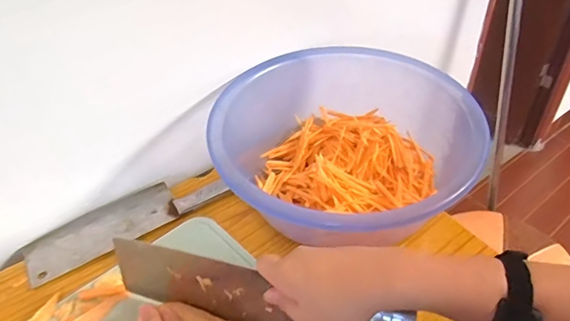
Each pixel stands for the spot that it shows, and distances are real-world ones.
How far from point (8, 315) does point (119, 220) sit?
0.15 metres

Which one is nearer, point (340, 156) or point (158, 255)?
point (158, 255)

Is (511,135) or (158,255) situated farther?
(511,135)

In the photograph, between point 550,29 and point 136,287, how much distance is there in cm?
157.2

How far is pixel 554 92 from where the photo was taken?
1.65 meters

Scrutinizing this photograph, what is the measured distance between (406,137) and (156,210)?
384 millimetres

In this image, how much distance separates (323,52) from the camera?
2.253 feet

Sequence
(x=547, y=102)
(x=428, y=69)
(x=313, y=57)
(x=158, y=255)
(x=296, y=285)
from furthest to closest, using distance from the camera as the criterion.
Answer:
(x=547, y=102) > (x=313, y=57) > (x=428, y=69) > (x=158, y=255) > (x=296, y=285)

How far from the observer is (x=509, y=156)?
178.0 cm

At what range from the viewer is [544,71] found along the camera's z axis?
5.168 ft

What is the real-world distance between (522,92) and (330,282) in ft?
5.32

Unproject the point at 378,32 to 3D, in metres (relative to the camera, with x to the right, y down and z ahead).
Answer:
(0.194, -0.263, 0.862)

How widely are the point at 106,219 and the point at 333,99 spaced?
37.9cm

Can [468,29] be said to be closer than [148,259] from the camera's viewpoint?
No

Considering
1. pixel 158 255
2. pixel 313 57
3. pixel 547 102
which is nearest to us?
pixel 158 255

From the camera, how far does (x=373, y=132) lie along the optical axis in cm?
61.3

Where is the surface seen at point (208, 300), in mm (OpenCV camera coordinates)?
(-78, 148, 483)

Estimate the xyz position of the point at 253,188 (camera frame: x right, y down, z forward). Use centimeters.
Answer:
(-3.1, 2.9, 47.3)

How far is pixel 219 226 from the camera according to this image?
0.59 metres

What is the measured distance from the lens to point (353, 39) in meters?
0.88

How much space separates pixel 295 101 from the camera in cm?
72.9

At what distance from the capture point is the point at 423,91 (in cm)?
62.3

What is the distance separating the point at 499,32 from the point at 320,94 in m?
0.47
